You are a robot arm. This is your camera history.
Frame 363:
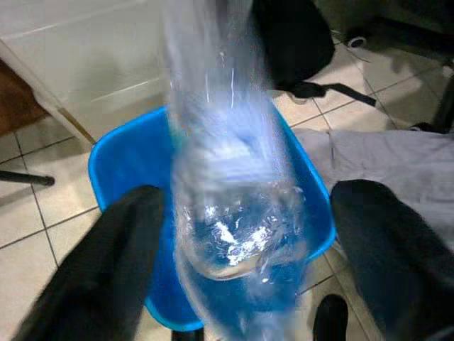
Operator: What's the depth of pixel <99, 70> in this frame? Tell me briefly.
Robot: Around 439mm.
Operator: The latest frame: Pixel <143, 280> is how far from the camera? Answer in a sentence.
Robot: I'd estimate 76mm.
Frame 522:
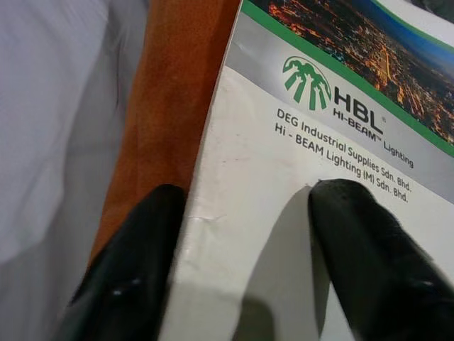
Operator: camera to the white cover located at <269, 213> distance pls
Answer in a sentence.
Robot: The white cover located at <269, 213> sits about 91mm away.
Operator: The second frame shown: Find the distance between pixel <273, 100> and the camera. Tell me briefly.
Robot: Around 109mm.
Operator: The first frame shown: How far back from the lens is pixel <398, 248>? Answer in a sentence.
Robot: I'd say 64mm.
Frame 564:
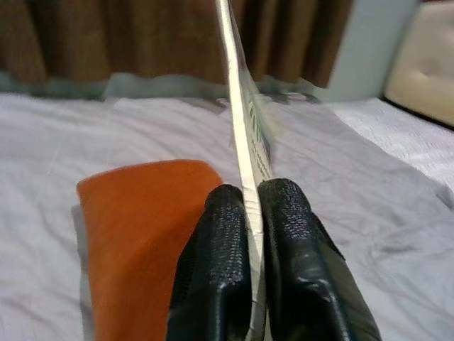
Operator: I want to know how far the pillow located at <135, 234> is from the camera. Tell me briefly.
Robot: Maybe 331mm.
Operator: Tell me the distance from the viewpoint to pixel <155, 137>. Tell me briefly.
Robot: About 735mm from the camera.
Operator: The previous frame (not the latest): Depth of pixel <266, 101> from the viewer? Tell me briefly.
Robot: Maybe 107mm.
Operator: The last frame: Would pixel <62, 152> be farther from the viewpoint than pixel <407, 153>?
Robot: no
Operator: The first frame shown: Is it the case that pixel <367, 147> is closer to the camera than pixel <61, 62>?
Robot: no
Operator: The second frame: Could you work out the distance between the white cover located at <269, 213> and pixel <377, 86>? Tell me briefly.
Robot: Looks like 97mm.
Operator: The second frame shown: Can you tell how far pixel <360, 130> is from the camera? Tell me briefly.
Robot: About 126mm from the camera.
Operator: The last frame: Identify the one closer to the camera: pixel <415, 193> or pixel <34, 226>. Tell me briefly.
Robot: Pixel <34, 226>.
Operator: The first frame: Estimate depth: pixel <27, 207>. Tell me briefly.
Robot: Estimated at 709mm.
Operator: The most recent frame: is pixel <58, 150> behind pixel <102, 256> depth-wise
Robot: yes
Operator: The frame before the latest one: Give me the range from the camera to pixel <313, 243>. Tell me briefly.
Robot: Looks like 95mm.
